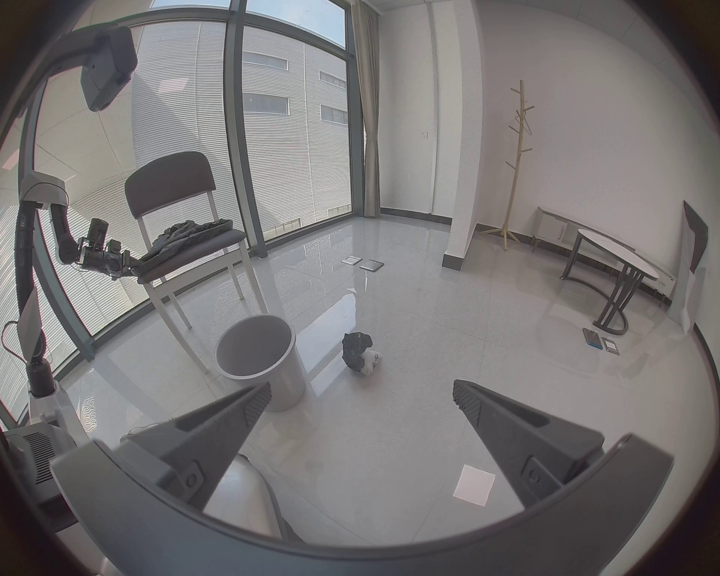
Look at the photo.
Q1. If I'm looking through this camera, how far away is the surface at (264, 144) (feet)? Leave out the unit.
A1. 4.2

Q2. How much further from the camera does the surface at (529, 216) appear to be than the surface at (318, 362) (feet)? Leave out the unit.
A2. 3.0

Q3. How far is the surface at (233, 303) from where the picture was taken (feet)? Leave out the unit.
A3. 3.2

Q4. Tell which is farther away: the surface at (317, 126) or the surface at (260, 344).
A4. surface at (317, 126)

Q5. how far away is the surface at (260, 344) from the surface at (529, 216)
(in feet) Leave out the unit.
A5. 8.4

Q6. The surface at (371, 209) — depth (feet)? Leave out the unit.
A6. 7.7

